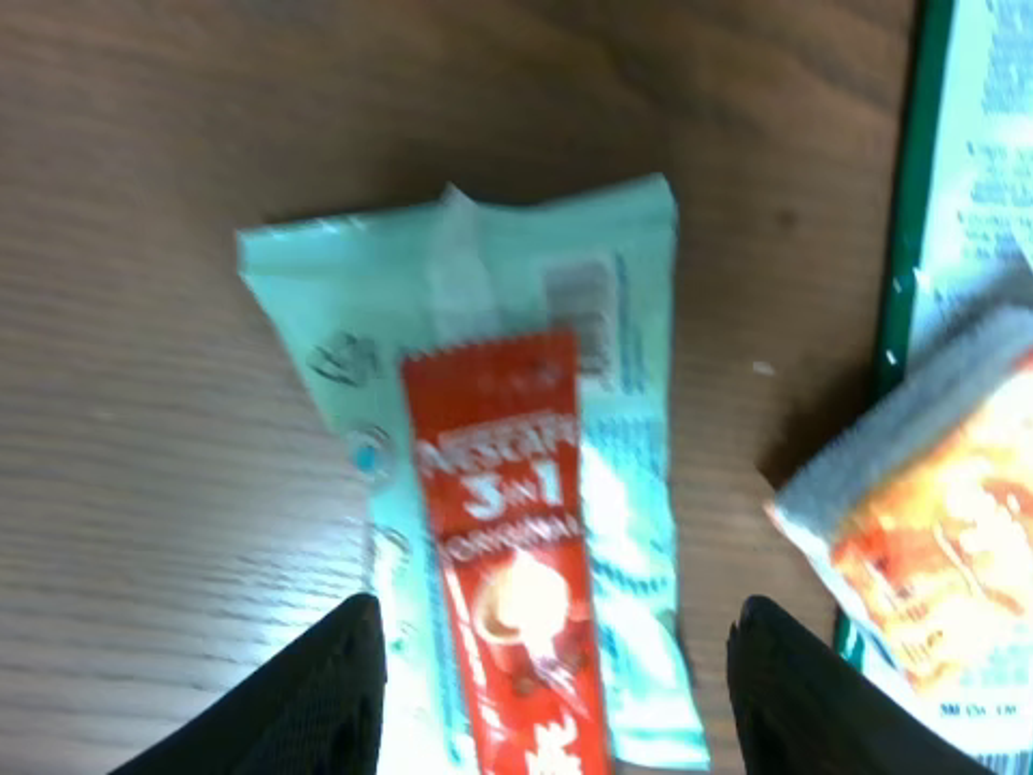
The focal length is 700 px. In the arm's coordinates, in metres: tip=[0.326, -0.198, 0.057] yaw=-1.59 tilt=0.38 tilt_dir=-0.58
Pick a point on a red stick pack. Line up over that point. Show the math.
Red stick pack: pixel (491, 390)
Going straight down, the gripper lands at: (506, 542)
Error right in the picture: about -0.002 m
Error up in the picture: about 0.028 m
Picture right, in the arm's axes = (cos(yaw), sin(yaw)) = (cos(-1.59), sin(-1.59)) = (-0.019, -1.000)
Picture up, in the arm's axes = (-sin(yaw), cos(yaw)) = (1.000, -0.019)
Move = error right * picture right + error up * picture up = -0.002 * (-0.019, -1.000) + 0.028 * (1.000, -0.019) = (0.028, 0.001) m
New position = tip + move = (0.326, -0.198) + (0.028, 0.001) = (0.354, -0.197) m
Length of the move = sqrt(0.028^2 + 0.001^2) = 0.028 m
Lined up before moving (within 0.02 m)? 0.028 >= 0.02, so no
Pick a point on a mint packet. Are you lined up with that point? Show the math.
Mint packet: pixel (381, 287)
Going straight down, the gripper lands at: (506, 542)
Error right in the picture: about -0.022 m
Error up in the picture: about 0.047 m
Picture right, in the arm's axes = (cos(yaw), sin(yaw)) = (cos(-1.59), sin(-1.59)) = (-0.019, -1.000)
Picture up, in the arm's axes = (-sin(yaw), cos(yaw)) = (1.000, -0.019)
Move = error right * picture right + error up * picture up = -0.022 * (-0.019, -1.000) + 0.047 * (1.000, -0.019) = (0.047, 0.021) m
New position = tip + move = (0.326, -0.198) + (0.047, 0.021) = (0.373, -0.177) m
Length of the move = sqrt(0.047^2 + 0.021^2) = 0.051 m
Lined up (within 0.02 m)? 0.051 >= 0.02, so no
